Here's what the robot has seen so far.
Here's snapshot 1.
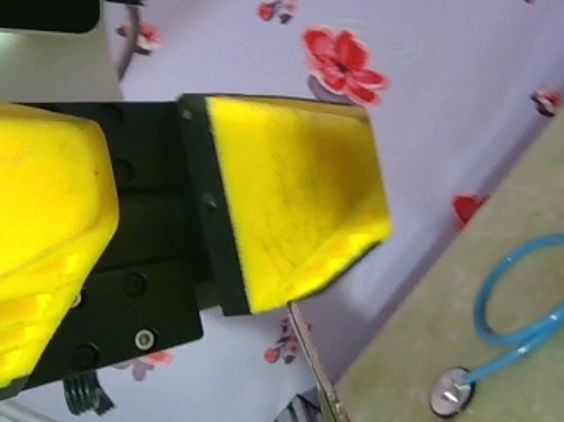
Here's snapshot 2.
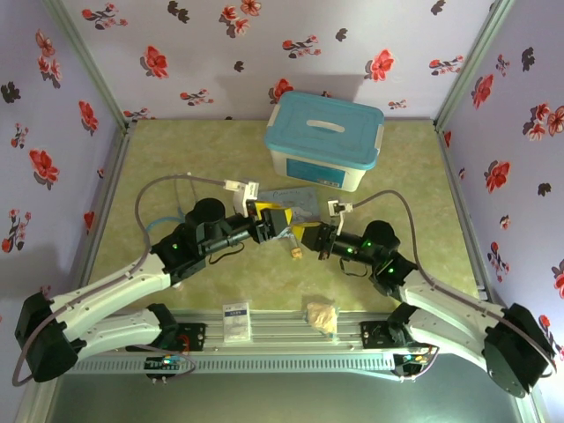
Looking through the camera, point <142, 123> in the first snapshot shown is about 17.1 cm away.
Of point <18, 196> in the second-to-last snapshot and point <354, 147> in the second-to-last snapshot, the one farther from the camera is point <354, 147> in the second-to-last snapshot.
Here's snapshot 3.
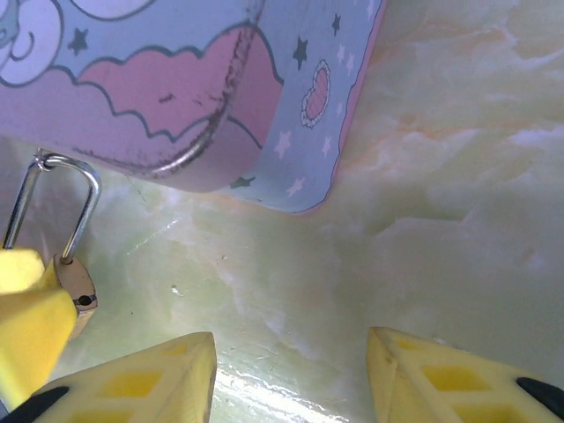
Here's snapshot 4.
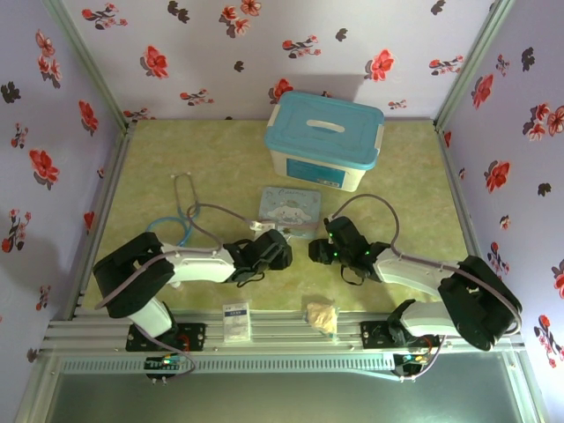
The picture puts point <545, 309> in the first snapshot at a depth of 46.7 cm.
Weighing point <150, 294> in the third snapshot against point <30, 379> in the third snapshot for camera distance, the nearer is point <30, 379> in the third snapshot.
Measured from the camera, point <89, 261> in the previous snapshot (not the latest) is 16.0 cm away.
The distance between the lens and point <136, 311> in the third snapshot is 14.6 cm.
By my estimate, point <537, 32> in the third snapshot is 10.4 cm from the camera.
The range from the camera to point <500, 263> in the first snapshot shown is 55.8 cm.
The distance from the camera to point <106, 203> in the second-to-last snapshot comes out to 16.1 cm.
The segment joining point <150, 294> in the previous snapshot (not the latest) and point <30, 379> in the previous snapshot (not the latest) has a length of 4.8 cm.
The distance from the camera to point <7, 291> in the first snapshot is 8.8 cm.
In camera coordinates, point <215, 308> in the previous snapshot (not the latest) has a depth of 13.3 cm.
